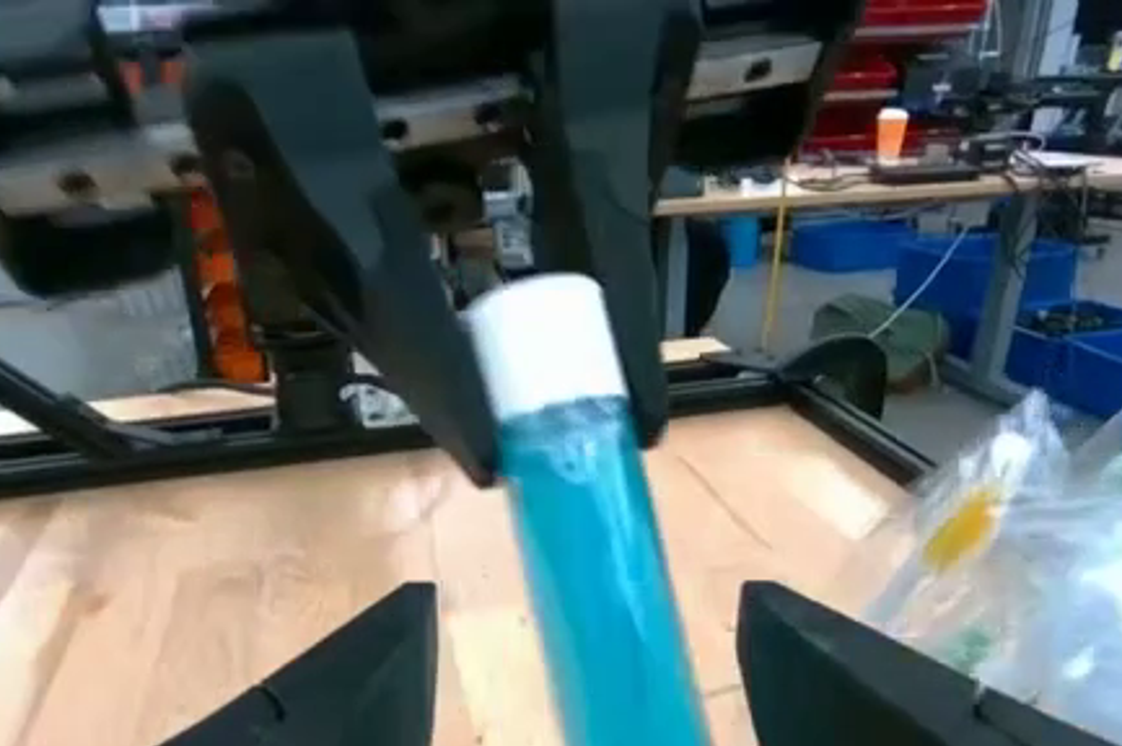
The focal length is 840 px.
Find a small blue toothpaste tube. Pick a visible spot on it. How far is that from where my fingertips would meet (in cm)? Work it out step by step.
Where the fingertips would meet: pixel (587, 611), depth ~ 10.9 cm
Small blue toothpaste tube: pixel (610, 646), depth ~ 11.3 cm
Forward = object depth - fingertip depth = 11.3 - 10.9 = 0.4 cm
Right of the fingertips ~ 0.3 cm
Down from the fingertips ~ 0.5 cm
Straight-line distance = sqrt(forward**2 + right**2 + down**2) = sqrt(0.4**2 + 0.3**2 + 0.5**2) = 0.7 cm
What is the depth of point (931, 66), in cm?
417.2
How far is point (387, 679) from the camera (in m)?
0.077
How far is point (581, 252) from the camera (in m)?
0.141
